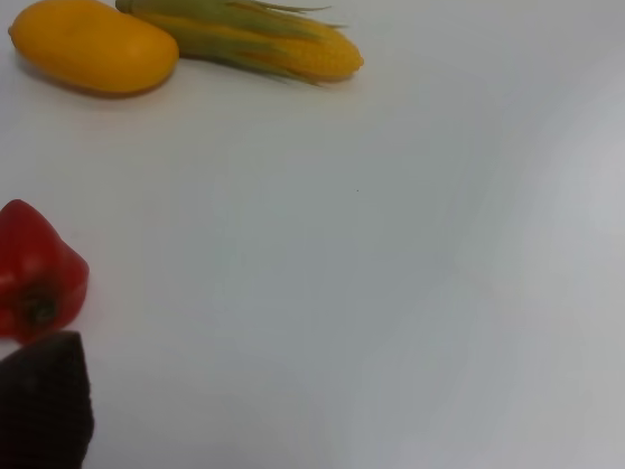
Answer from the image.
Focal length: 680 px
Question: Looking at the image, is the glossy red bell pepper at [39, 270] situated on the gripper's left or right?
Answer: Left

